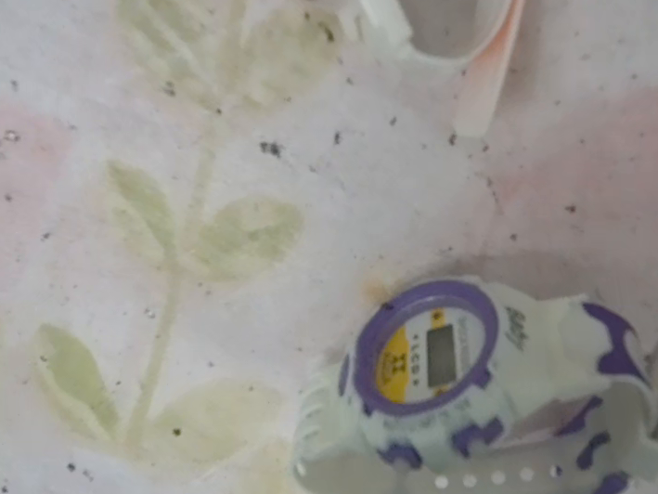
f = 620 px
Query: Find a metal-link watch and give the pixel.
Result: not in the image
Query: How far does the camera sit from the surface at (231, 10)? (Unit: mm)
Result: 111
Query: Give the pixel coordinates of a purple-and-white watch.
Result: (427, 358)
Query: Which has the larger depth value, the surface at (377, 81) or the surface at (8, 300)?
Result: surface at (8, 300)
